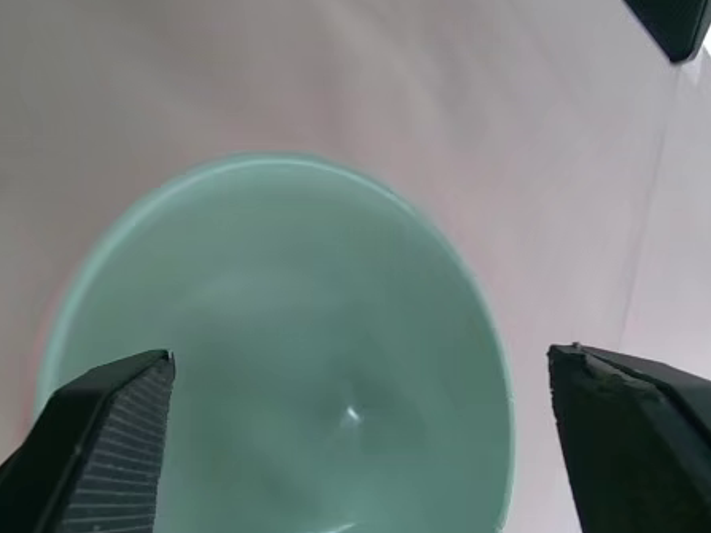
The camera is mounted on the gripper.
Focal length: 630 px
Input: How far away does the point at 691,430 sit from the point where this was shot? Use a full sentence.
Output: Along the camera's viewing axis, the point at 691,430 is 6.9 cm out.
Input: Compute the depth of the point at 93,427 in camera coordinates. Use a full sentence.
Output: The depth of the point at 93,427 is 6.7 cm.
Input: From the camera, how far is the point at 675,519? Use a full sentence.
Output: From where the picture was taken, the point at 675,519 is about 6.9 cm away.
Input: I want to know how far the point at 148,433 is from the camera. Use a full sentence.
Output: The z-distance from the camera to the point at 148,433 is 8.4 cm.
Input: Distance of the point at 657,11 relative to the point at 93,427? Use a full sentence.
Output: Taking depth into account, the point at 93,427 and the point at 657,11 are 18.0 cm apart.
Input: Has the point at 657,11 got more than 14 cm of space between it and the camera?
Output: Yep
